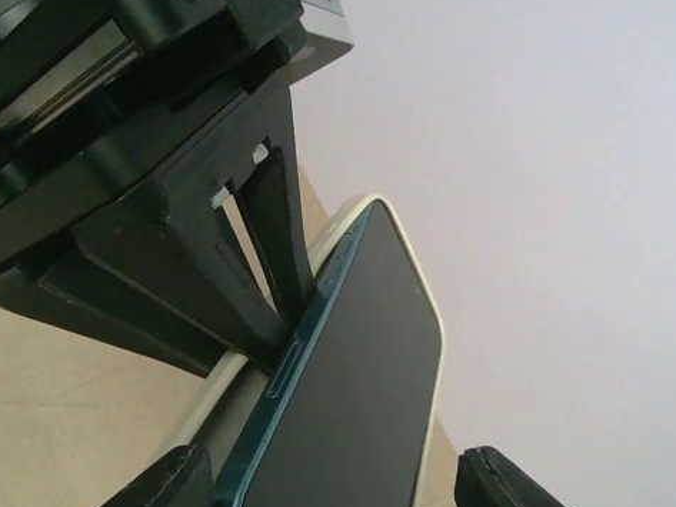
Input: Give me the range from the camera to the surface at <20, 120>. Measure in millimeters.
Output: 95
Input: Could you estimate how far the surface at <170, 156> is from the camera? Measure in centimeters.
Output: 9.8
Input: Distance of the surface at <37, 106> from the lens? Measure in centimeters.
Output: 9.2
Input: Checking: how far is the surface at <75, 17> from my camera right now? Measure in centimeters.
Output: 7.7
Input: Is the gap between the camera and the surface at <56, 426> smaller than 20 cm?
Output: No.
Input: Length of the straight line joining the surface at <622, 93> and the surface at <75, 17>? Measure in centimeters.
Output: 48.4
